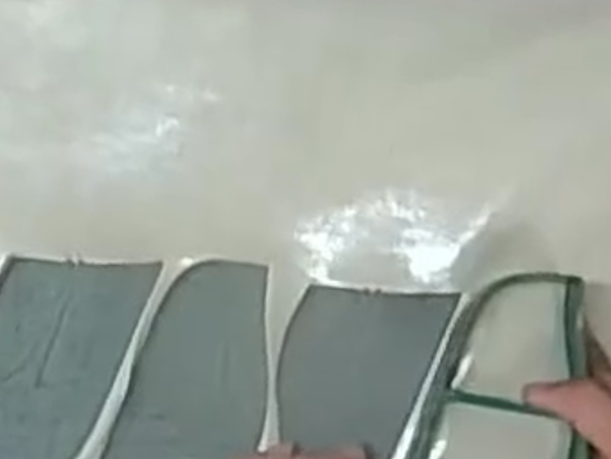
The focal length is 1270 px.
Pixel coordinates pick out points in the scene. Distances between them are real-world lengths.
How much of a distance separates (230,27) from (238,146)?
0.048 metres

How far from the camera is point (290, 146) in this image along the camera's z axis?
50.8cm

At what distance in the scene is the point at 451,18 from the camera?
20.13 inches

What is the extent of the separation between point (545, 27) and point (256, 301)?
159mm

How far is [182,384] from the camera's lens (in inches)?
19.92

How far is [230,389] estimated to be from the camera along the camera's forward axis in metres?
0.506

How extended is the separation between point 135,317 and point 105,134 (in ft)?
0.247

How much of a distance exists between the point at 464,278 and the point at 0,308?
18.5 centimetres

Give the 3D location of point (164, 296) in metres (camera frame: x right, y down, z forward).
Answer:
(-0.057, 0.027, 0.506)

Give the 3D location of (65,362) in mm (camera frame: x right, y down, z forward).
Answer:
(-96, 53, 503)

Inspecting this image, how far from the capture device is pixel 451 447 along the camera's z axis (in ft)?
1.611

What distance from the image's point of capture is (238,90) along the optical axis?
1.669ft

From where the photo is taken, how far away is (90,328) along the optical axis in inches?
19.89

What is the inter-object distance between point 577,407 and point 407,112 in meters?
0.133

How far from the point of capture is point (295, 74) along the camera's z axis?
0.507m

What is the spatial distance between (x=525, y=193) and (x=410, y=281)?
0.058 m

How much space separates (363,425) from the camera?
504 mm

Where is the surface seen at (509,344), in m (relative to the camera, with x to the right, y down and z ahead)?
(0.078, 0.044, 0.490)
